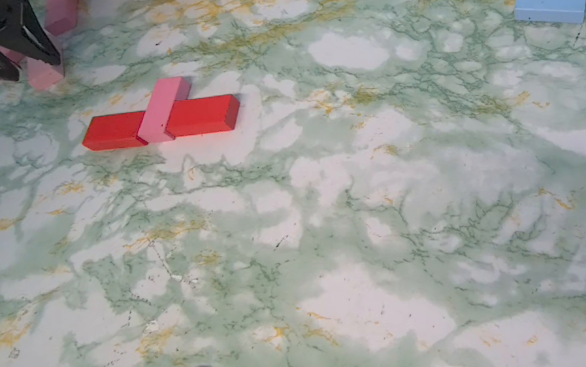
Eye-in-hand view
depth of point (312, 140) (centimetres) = 39.0
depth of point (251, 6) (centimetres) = 49.6
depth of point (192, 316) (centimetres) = 37.3
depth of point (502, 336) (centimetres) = 26.6
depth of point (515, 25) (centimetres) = 34.5
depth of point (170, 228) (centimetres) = 41.6
